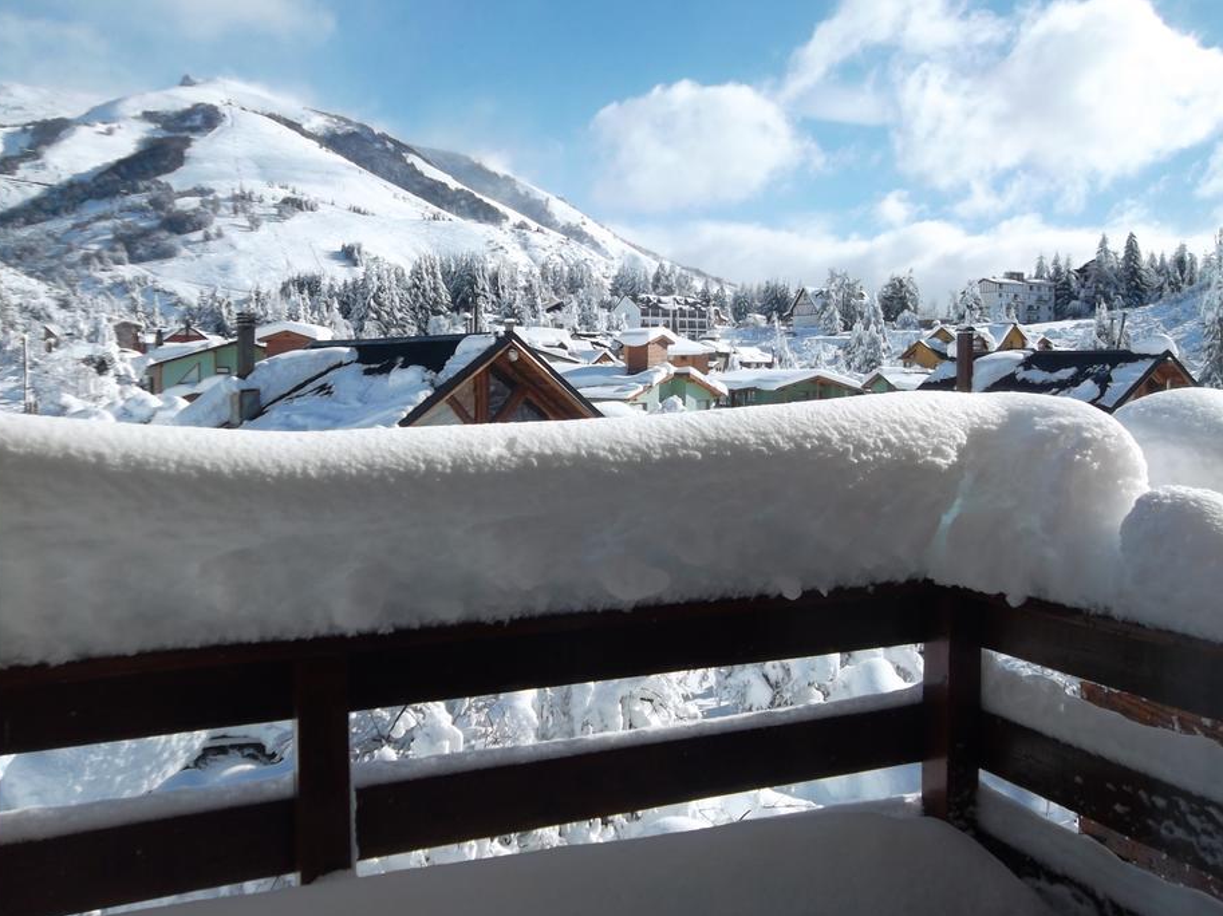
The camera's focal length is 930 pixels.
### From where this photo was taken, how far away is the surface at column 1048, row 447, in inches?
approx. 76.4 in

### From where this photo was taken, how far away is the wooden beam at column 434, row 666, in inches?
approx. 70.1 in

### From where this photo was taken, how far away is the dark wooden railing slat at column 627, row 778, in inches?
approx. 78.0 in

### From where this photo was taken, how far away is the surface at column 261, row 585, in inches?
approx. 63.5 in

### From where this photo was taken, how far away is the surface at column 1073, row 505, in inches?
approx. 74.0 in

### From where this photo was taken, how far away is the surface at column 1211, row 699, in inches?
approx. 62.6 in

